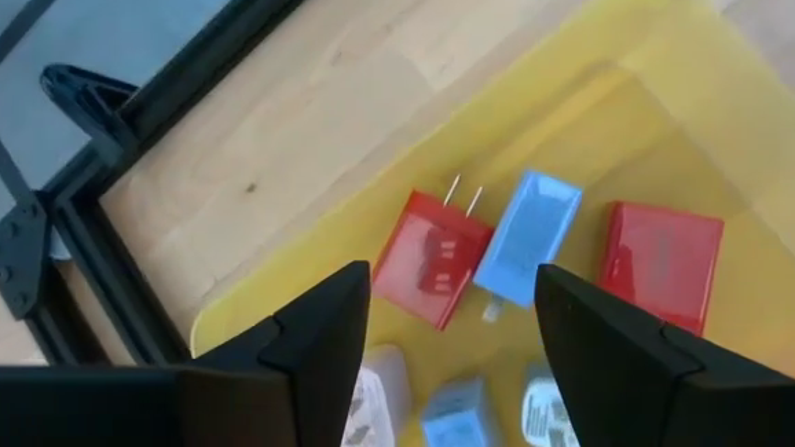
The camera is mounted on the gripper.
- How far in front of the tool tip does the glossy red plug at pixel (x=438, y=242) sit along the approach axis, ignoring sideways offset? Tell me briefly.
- Looks like 0.099 m.
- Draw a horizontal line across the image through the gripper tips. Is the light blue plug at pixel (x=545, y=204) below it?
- No.
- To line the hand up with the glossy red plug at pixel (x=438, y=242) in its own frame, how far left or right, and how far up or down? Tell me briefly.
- Shift 0.003 m right and 0.036 m down.
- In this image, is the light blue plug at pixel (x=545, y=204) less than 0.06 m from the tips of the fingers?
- No
